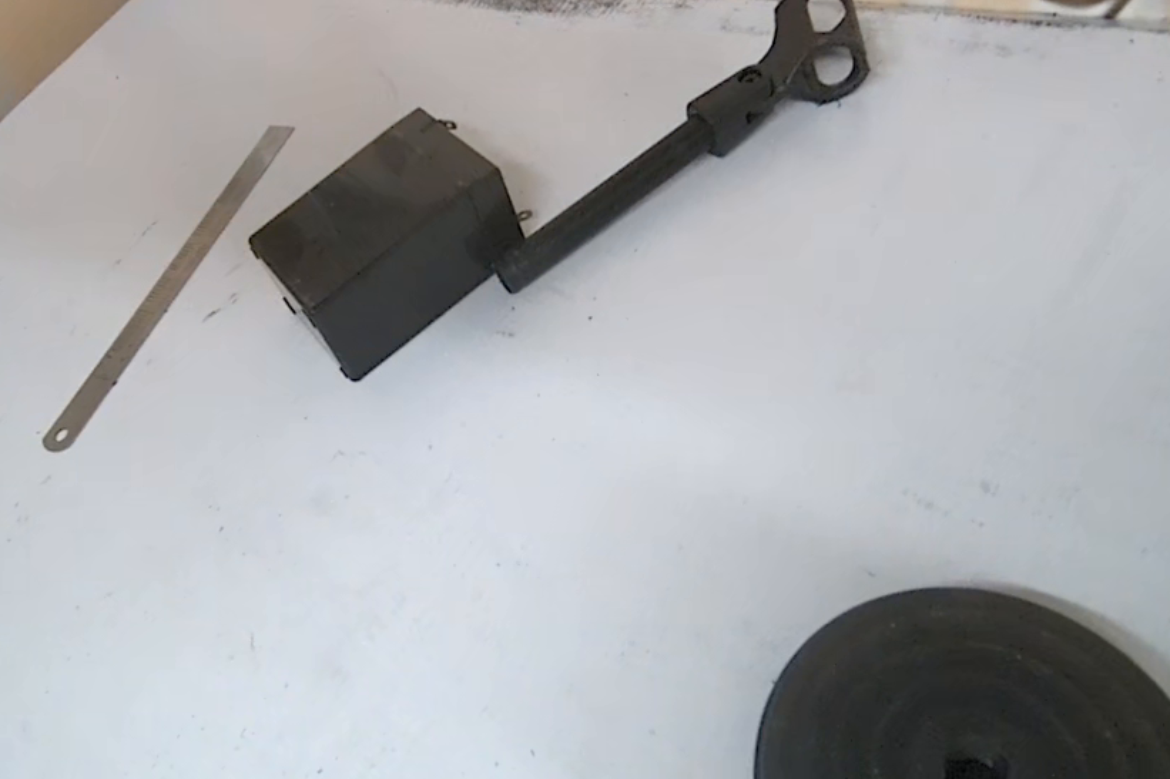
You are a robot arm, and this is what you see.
1. Does the black box @ (x=396, y=231) exceed the width that fits between gripper fingers opened to 4.5cm?
yes
2. With respect to the black box @ (x=396, y=231), what is the relative position of the thin metal strip @ (x=264, y=154) along the camera's left/right, up/down and forward/back axes? (Unit: centimeters) A rough figure will do. Positive means right and up and forward.
(-9, +7, +15)
